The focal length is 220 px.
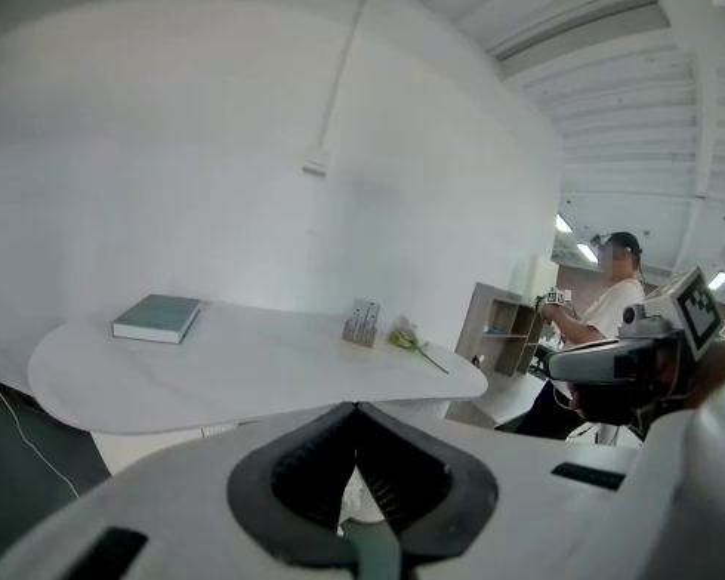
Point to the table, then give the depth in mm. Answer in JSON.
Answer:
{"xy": [247, 367], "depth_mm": 416}

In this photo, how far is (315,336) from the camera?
668mm

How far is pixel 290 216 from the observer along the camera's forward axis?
0.772m

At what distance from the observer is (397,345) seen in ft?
2.464

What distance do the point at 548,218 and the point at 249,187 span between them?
6.856 feet

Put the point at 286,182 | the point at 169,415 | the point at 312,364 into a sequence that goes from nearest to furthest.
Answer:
the point at 169,415
the point at 312,364
the point at 286,182

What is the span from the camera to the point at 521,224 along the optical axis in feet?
4.394

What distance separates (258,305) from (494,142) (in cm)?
155.8

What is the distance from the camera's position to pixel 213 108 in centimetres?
57.1

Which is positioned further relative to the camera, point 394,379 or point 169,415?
point 394,379

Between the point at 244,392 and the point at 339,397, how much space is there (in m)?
0.177

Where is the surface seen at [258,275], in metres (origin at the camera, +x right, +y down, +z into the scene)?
(-0.382, -0.053, 0.770)

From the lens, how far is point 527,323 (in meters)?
1.427

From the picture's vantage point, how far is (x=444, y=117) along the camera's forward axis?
0.939m

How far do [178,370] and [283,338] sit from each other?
297mm

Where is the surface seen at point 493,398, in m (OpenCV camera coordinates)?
(0.776, 0.637, 1.137)

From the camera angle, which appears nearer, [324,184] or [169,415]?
[169,415]

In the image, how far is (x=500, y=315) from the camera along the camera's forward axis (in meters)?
1.338
